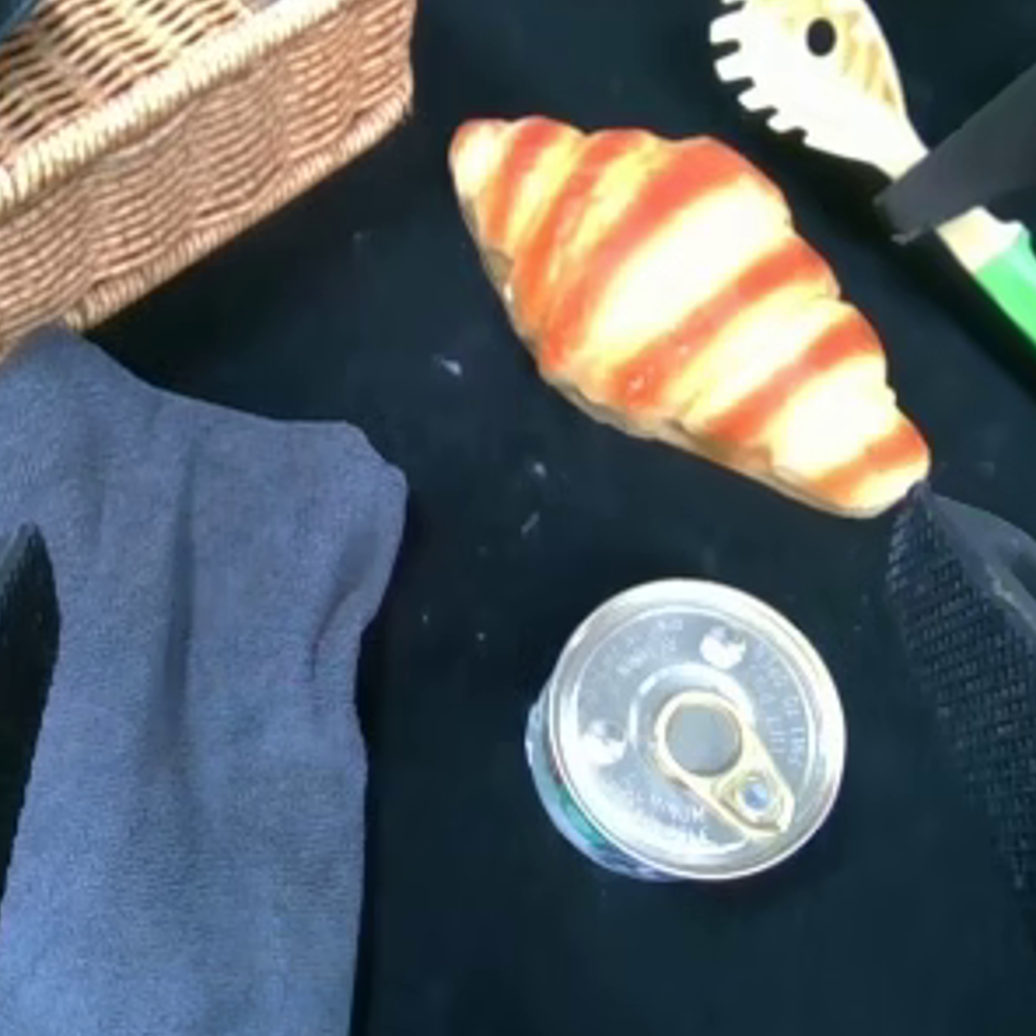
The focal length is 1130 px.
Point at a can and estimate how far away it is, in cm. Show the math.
Pixel: (687, 722)
Edges: (684, 582), (684, 876)
Span in pixels = 876 − 582 = 294 px
Physical span ≈ 6.5 cm
Distance from the camera = focal length × physical span / span in pixels = 1130 × 6.5 / 294 = 25.0 cm
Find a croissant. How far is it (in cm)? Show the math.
Pixel: (687, 323)
Edges: (552, 121), (809, 501)
Span in pixels = √((809 − 552)² + (501 − 121)²) = 459 px
Physical span ≈ 12.2 cm
Distance from the camera = focal length × physical span / span in pixels = 1130 × 12.2 / 459 = 30.0 cm
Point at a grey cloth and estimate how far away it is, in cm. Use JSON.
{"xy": [159, 1023], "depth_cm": 23.8}
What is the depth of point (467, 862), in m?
0.27
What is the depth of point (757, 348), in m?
0.28
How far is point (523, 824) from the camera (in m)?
0.27
